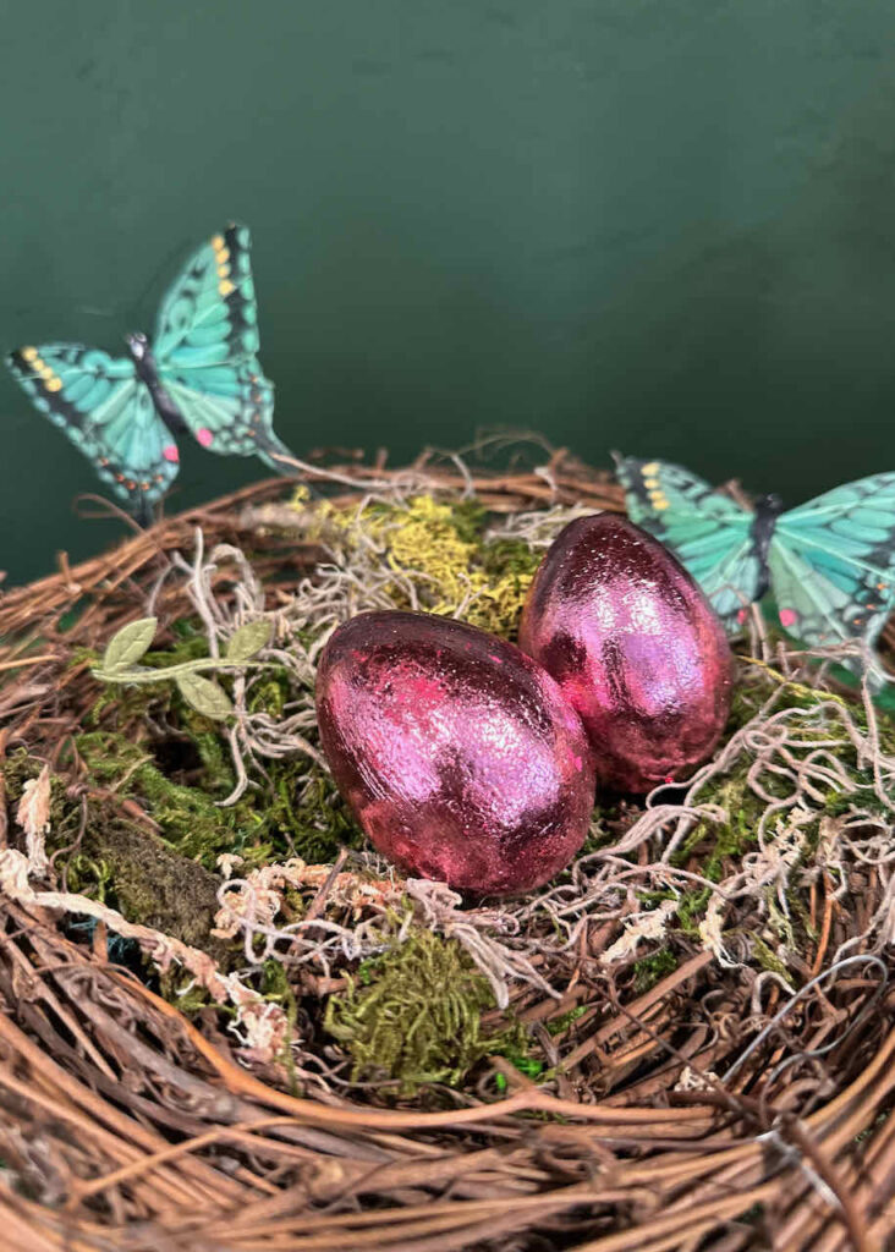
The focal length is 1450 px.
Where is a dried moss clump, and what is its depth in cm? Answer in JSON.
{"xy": [417, 1014], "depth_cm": 24.4}
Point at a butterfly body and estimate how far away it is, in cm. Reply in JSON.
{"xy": [764, 538], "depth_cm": 32.1}
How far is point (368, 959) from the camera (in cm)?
25.4
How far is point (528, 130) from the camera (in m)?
0.385
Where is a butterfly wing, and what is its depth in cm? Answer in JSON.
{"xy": [218, 351], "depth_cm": 31.8}
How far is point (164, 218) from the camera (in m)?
0.370
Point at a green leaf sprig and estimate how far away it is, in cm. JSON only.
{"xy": [181, 670], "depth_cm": 28.6}
